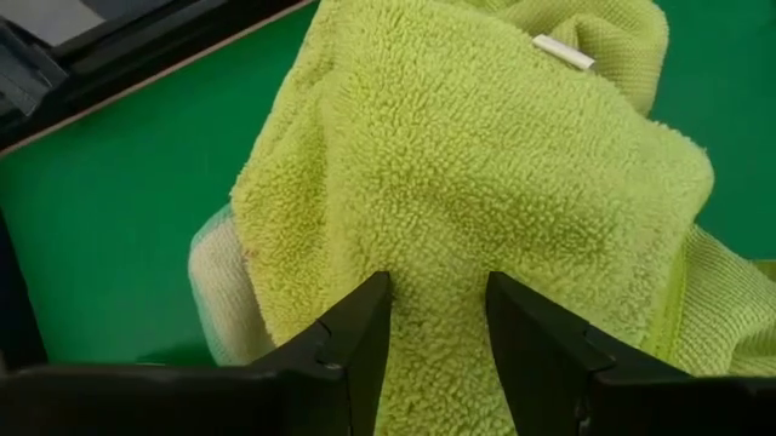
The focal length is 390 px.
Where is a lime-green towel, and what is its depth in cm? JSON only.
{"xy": [485, 206], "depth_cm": 10.9}
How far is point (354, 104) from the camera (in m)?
0.122
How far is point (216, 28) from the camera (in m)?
0.181
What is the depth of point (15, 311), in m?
0.175
